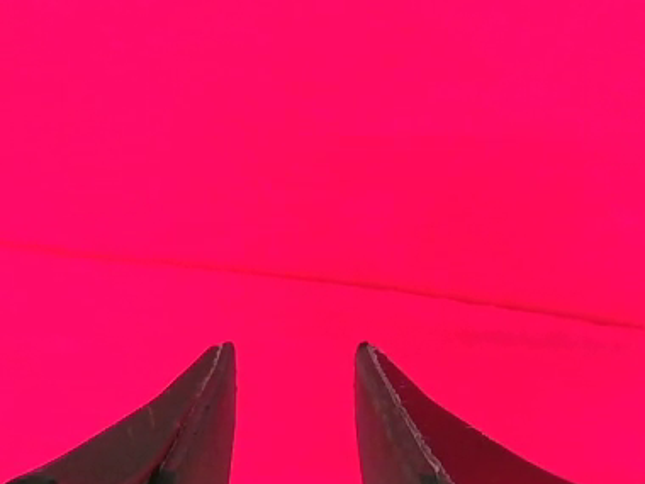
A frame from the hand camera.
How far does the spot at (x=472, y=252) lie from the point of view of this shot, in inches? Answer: It's 8.2 in away.
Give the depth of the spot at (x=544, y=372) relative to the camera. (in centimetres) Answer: The depth is 20.9 cm.
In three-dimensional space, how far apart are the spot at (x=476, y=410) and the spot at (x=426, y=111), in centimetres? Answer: Around 9.6 cm.
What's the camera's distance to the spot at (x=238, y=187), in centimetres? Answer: The depth is 22.1 cm.
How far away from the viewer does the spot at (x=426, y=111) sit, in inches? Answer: Roughly 8.1 in from the viewpoint.
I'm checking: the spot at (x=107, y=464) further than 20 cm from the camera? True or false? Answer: false
